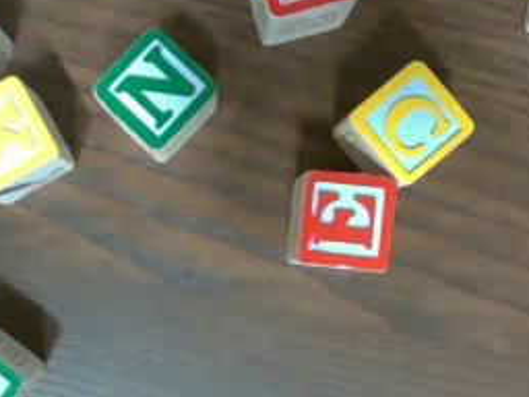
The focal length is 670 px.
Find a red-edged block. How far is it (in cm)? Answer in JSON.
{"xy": [341, 209], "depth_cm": 21.3}
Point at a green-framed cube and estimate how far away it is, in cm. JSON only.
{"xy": [153, 92], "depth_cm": 21.3}
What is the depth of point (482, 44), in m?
0.24
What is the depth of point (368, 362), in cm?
24.3
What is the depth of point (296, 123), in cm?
24.3
